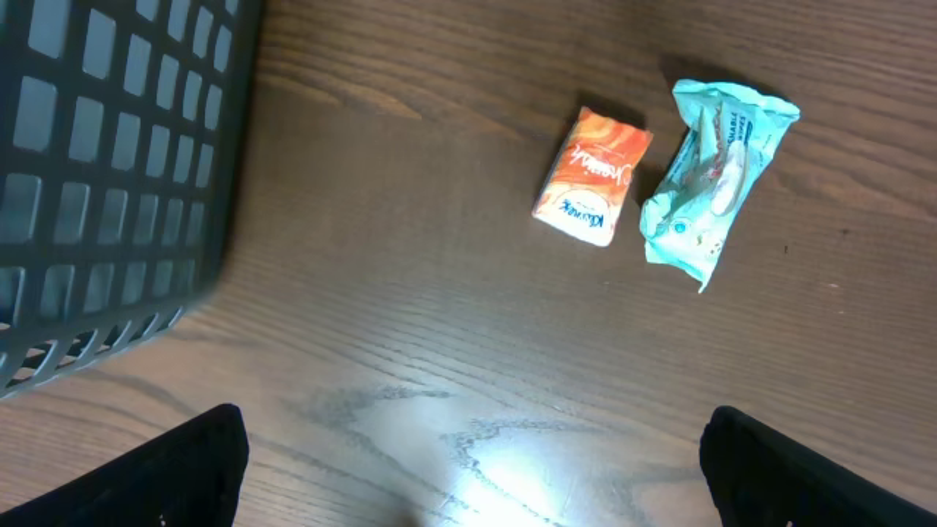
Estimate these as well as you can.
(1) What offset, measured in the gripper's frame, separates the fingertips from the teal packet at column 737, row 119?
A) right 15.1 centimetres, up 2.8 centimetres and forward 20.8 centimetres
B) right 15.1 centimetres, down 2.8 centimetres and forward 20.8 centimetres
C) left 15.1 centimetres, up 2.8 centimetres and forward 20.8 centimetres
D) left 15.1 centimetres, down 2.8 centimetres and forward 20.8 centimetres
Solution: A
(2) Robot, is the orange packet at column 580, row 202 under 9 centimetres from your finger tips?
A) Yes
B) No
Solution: B
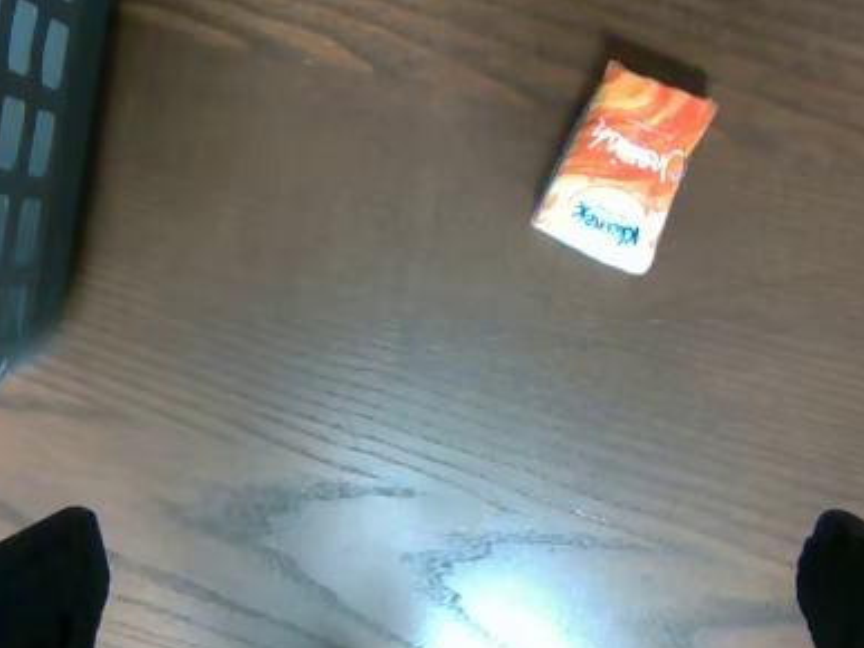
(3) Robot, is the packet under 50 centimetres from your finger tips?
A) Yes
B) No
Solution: A
